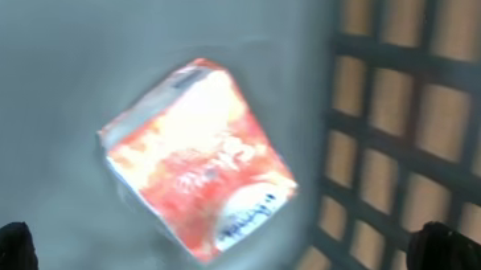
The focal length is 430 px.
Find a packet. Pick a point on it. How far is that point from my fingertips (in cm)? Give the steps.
Where the fingertips would meet: at (225, 245), depth ≈ 9.5 cm
Packet: at (192, 156), depth ≈ 16.2 cm
Forward = object depth − fingertip depth = 16.2 − 9.5 = 6.7 cm
Right of the fingertips ≈ -1.3 cm
Down from the fingertips ≈ -1.0 cm
Total distance = √(forward² + right² + down²) = √(6.7² + (-1.3)² + (-1.0)²) = 6.9 cm
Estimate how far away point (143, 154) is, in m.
0.153
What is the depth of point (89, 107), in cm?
16.8
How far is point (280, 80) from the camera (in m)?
0.194
